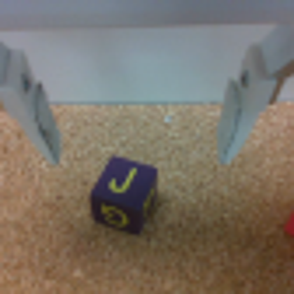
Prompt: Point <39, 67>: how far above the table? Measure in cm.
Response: 3.4 centimeters

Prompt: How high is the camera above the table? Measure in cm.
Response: 23.2 centimeters

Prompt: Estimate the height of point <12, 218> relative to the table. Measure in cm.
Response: 0.0 centimeters

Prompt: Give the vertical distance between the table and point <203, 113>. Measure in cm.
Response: 0.0 centimeters

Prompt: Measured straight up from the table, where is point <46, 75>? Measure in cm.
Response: 2.7 centimeters

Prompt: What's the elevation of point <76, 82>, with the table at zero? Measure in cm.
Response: 2.1 centimeters

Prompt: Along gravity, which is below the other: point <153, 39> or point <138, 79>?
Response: point <138, 79>

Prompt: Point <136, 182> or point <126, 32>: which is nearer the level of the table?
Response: point <136, 182>

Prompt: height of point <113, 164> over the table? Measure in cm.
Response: 3.5 centimeters

